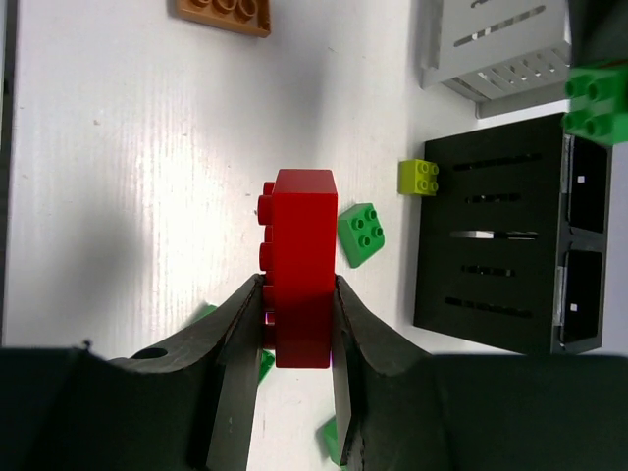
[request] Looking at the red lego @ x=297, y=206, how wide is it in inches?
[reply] 0.9 inches
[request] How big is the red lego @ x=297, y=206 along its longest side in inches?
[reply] 2.6 inches
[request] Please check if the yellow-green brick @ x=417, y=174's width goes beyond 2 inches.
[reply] nope
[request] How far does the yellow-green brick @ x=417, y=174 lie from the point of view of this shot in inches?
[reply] 14.0 inches
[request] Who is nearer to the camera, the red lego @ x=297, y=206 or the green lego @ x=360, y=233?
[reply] the red lego
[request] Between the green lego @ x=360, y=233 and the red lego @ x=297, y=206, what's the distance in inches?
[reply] 8.3 inches
